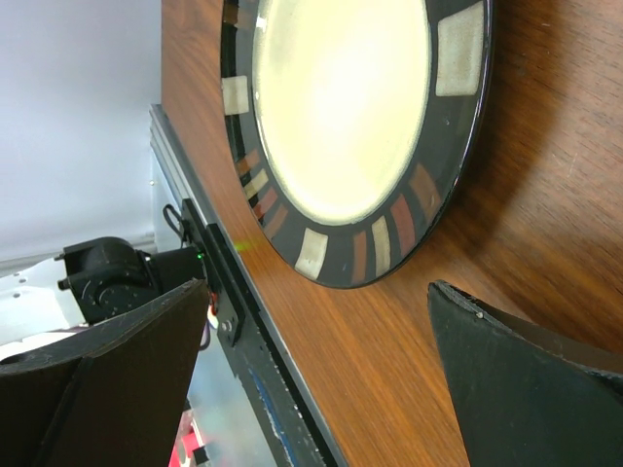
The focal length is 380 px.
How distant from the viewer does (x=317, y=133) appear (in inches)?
8.80

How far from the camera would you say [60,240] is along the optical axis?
27.54 inches

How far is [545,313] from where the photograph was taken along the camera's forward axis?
0.140 m

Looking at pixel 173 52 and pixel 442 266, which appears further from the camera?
pixel 173 52

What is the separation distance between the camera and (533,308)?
0.144 meters

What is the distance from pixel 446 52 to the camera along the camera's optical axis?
132 millimetres

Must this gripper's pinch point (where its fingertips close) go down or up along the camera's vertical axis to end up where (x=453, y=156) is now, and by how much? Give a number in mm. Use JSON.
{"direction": "up", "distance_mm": 47}

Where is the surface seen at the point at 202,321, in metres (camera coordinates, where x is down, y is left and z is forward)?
(0.031, 0.044, 0.144)

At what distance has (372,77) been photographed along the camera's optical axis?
177 millimetres

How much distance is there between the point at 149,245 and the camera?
78.6cm

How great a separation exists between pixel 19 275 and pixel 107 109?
0.302m

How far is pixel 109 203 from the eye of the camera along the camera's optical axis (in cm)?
69.1

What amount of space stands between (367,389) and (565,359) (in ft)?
0.644

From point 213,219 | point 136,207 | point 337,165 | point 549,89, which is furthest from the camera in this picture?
point 136,207

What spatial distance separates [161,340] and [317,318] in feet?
0.619

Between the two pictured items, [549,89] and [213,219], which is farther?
[213,219]

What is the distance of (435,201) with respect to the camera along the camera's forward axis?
14.3 cm

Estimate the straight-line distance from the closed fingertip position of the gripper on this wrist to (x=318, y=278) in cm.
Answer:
7.4

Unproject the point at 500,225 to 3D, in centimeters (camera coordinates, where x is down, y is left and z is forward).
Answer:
(-0.6, -7.1, 14.9)

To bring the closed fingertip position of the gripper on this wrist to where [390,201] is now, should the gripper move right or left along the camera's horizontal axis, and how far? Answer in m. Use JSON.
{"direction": "right", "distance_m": 0.034}

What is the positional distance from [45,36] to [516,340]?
60.7 centimetres

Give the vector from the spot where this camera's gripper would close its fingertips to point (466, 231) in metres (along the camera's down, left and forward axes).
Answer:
(-0.022, -0.064, 0.013)

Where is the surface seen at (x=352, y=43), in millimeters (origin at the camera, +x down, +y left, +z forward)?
(-95, -16, 184)

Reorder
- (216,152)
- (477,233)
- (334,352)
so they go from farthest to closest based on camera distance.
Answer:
(216,152), (334,352), (477,233)

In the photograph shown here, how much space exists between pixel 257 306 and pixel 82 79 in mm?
412

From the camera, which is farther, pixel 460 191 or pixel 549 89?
pixel 460 191

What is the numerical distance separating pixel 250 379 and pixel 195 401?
0.392 meters
